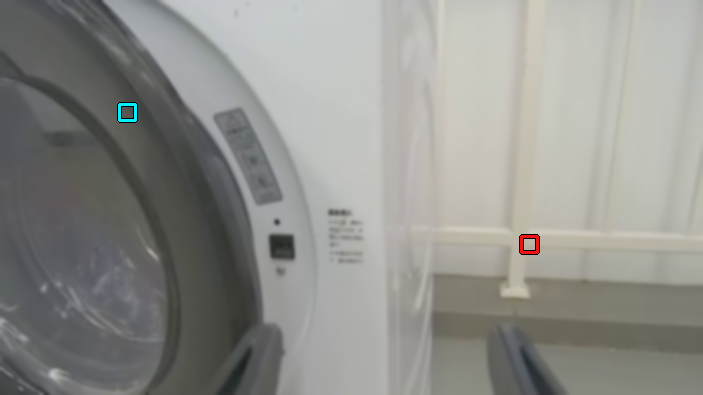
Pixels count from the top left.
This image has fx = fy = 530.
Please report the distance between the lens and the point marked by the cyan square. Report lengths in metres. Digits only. 0.39
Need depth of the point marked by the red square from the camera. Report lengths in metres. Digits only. 1.29
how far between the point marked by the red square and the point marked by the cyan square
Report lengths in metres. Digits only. 1.09
